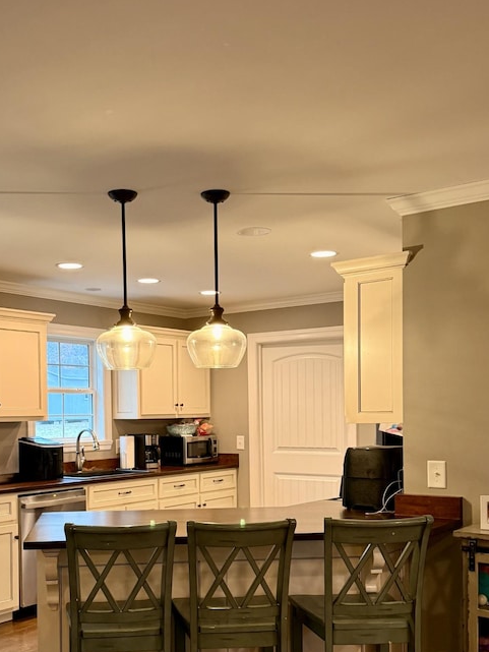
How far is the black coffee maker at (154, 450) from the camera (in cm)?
655.9
